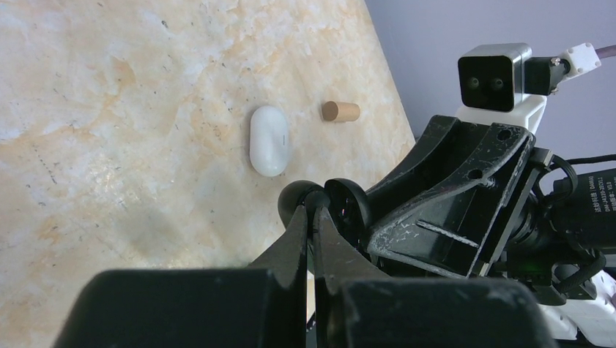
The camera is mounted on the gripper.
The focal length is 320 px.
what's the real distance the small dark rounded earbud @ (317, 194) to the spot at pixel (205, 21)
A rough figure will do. approx 21 centimetres
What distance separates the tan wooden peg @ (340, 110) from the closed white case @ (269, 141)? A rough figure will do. 13 centimetres
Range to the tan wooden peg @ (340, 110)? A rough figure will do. Estimated at 38 centimetres.
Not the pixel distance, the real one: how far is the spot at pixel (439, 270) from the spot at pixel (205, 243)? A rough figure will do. Somewhere around 17 centimetres.
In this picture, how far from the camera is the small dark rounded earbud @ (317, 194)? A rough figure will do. Roughly 16 centimetres.
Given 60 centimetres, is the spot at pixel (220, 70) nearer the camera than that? yes
